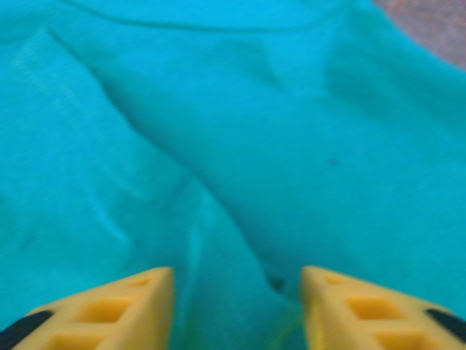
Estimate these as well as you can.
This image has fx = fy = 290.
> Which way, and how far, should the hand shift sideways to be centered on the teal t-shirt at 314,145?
3.0 centimetres to the right
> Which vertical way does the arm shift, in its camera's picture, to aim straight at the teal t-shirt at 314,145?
up
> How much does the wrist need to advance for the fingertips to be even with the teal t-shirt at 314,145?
3.6 centimetres
